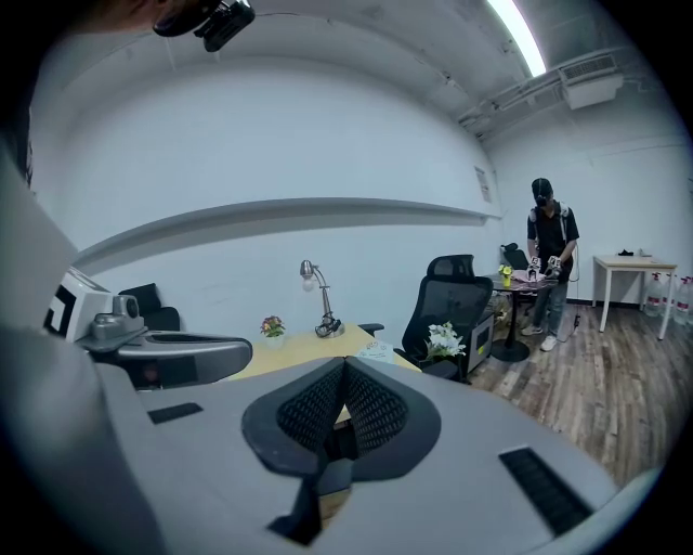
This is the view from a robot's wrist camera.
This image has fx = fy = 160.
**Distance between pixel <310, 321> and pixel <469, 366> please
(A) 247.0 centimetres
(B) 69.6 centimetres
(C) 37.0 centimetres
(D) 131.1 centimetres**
D

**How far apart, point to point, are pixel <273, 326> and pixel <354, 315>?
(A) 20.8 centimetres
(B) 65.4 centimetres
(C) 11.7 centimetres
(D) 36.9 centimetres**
B

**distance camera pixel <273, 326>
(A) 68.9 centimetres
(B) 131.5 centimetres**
A

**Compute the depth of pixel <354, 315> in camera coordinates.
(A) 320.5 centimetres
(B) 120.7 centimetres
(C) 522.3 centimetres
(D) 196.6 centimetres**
B

